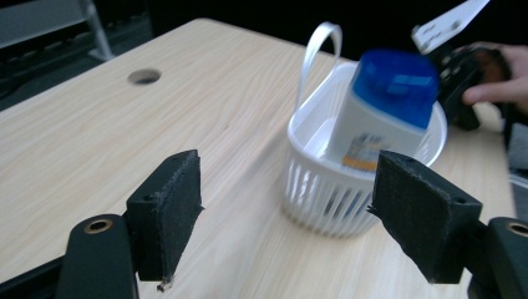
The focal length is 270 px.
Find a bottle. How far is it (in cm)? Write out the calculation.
Pixel: (384, 116)
Opposite edges: (345, 98), (427, 125)
Apparent span = √((427 − 345)² + (125 − 98)²) = 86 px
Physical span ≈ 5.1 cm
Distance = focal length × physical span / apparent span = 270 × 5.1 / 86 = 16.0 cm
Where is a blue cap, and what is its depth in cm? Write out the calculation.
Pixel: (396, 77)
Opposite edges: (357, 73), (436, 96)
Apparent span = √((436 − 357)² + (96 − 73)²) = 82 px
Physical span ≈ 4.6 cm
Distance = focal length × physical span / apparent span = 270 × 4.6 / 82 = 15.1 cm
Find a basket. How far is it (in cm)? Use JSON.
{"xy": [326, 201], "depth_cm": 21.5}
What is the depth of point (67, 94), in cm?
37.9
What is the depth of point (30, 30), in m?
1.369
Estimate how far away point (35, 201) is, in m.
0.262
